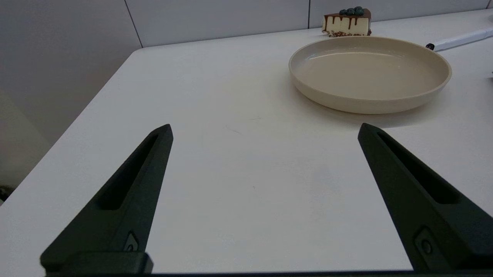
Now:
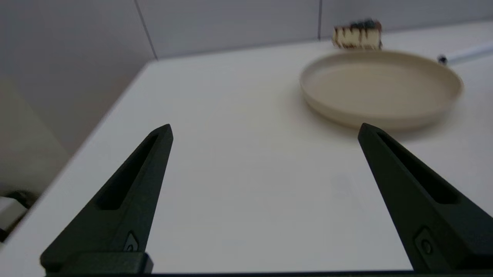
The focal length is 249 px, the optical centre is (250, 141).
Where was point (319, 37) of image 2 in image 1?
[308, 27]
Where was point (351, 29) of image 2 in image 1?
[341, 17]
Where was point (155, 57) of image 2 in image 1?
[142, 46]
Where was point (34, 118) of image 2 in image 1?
[14, 110]
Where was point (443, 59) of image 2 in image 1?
[431, 45]
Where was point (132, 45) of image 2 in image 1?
[116, 32]
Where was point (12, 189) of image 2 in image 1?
out of view
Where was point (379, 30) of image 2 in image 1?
[368, 19]
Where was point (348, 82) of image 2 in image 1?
[338, 68]
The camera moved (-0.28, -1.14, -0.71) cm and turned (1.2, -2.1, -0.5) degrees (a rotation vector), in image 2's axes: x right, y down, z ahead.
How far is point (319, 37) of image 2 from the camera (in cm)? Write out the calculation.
Match in image 1: (308, 27)
Lens distortion: small
Corrected for the turn = (308, 27) rotated by (-1.2, 2.1, 0.5) degrees = (318, 33)
Parallax in y = 33 - 37 = -4 px, too small to triangulate
Depth ≈ 58.1 cm
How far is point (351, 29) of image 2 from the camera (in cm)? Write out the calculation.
Match in image 1: (341, 17)
Lens distortion: small
Corrected for the turn = (341, 17) rotated by (-1.2, 2.1, 0.5) degrees = (352, 23)
Parallax in y = 23 - 29 = -6 px, too small to triangulate
Depth ≈ 49.1 cm
